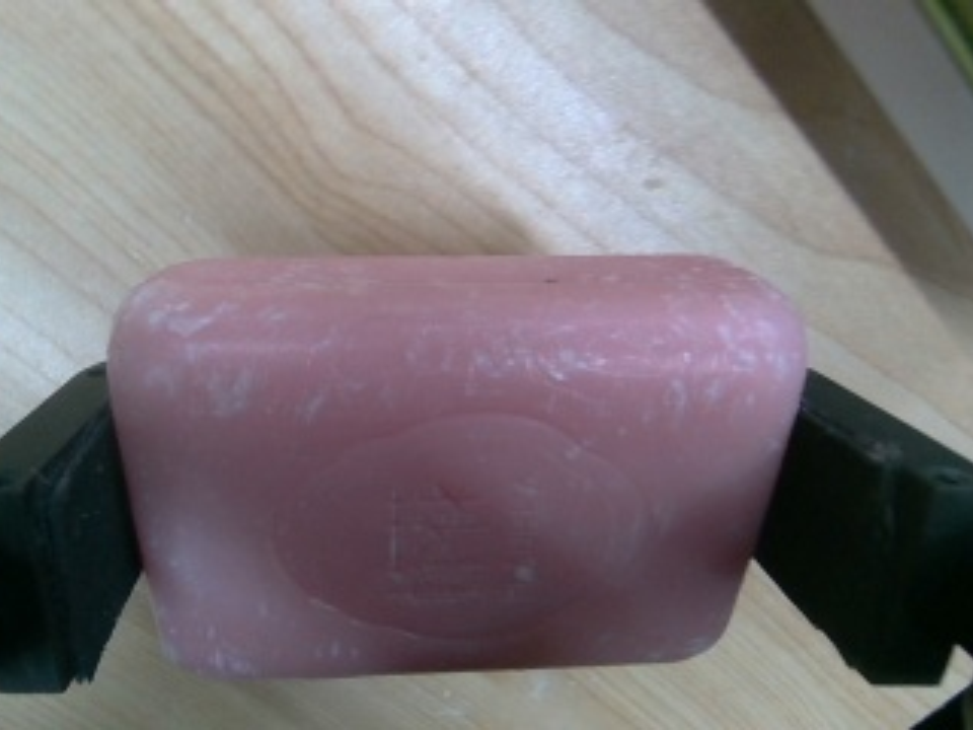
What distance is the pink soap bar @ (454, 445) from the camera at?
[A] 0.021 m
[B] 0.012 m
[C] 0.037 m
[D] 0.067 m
D
